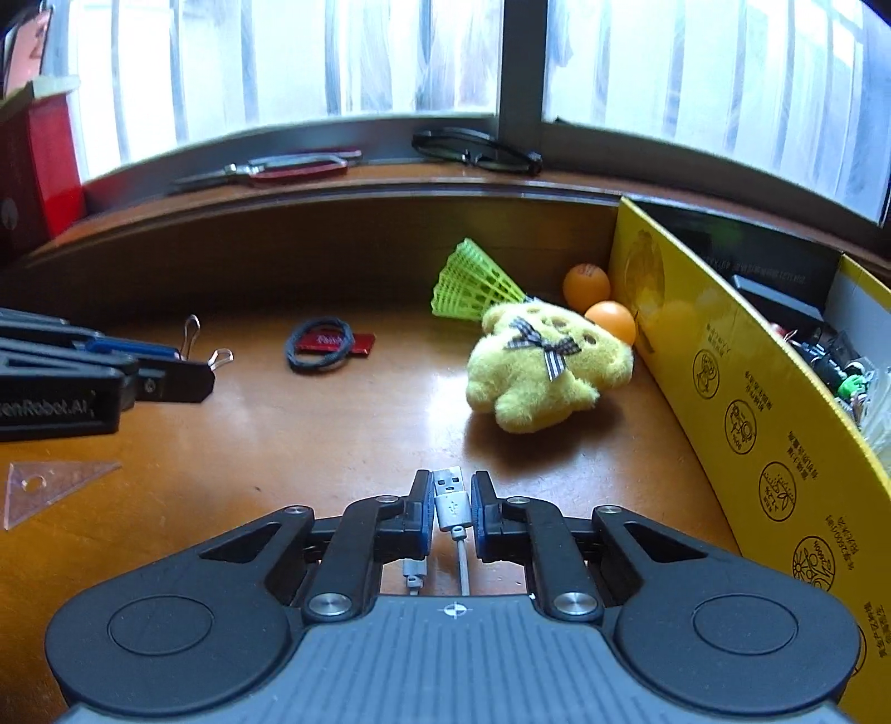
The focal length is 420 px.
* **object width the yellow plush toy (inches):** 3
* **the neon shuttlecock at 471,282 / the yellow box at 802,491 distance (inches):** 10
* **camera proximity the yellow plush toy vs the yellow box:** yellow box
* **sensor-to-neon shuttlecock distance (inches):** 12
